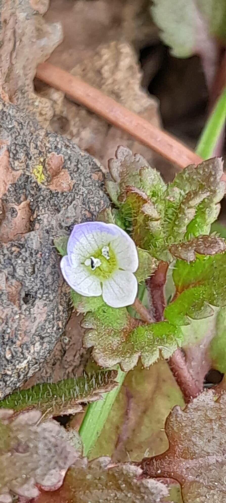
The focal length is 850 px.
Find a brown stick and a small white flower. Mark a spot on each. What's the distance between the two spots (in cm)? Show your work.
Brown stick: pixel (117, 115), depth ≈ 7.1 cm
Small white flower: pixel (101, 263), depth ≈ 6.2 cm
Gap across the image ≈ 1.2 cm
Depth gap = 7.1 − 6.2 = 0.9 cm
Total distance = √(gap across the image² + depth gap²) = √(1.2² + 0.9²) = 1.5 cm
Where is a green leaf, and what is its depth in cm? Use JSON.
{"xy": [127, 338], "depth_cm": 6.1}
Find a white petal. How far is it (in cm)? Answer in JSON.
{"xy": [89, 239], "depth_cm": 6.1}
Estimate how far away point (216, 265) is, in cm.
6.1
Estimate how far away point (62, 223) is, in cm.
6.1
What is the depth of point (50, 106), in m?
0.070
